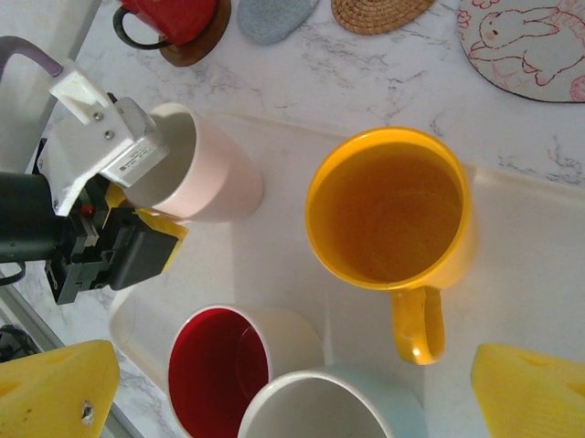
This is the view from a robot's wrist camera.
Query: What depth does the camera see the yellow mug at <384, 205> at, in centimeters? Just the number.
Result: 26.3
Query: Straight-line distance, the point at <392, 191> to the yellow mug at <384, 205>, in centimeters? Just the number.
Result: 1.3
Query: Tell me how far into the scene the point at <349, 378> sits, measured from the camera. Measure in centimeters. Just the number.
Result: 16.7
Query: Compute the depth of the point at <271, 345> in camera coordinates. Measure in centimeters. Just the number.
Result: 20.8
Query: How far would I have to move to get from the point at <271, 345> to the point at <528, 390> in a straight line, in centimeters? Just the number.
Result: 15.3
